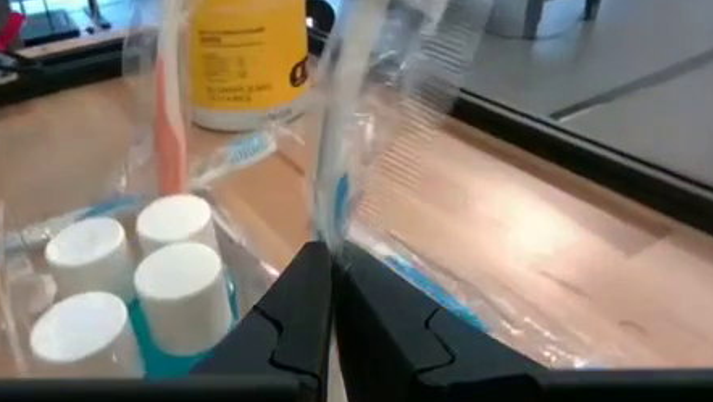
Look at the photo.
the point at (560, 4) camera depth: 3365 mm
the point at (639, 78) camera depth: 2608 mm
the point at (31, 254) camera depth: 279 mm
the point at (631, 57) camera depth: 2837 mm
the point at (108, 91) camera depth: 478 mm
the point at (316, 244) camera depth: 105 mm
